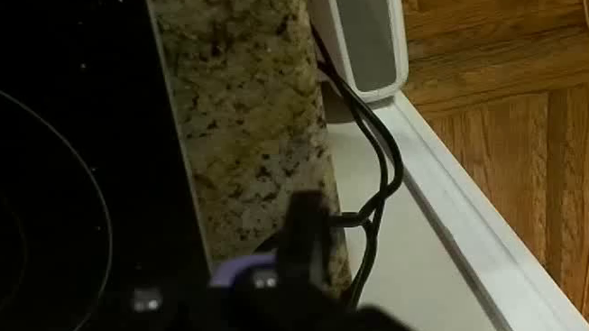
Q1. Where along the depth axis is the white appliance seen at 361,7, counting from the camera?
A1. 884 millimetres

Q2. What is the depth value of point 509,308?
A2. 573 millimetres

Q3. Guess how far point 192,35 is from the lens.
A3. 394 millimetres

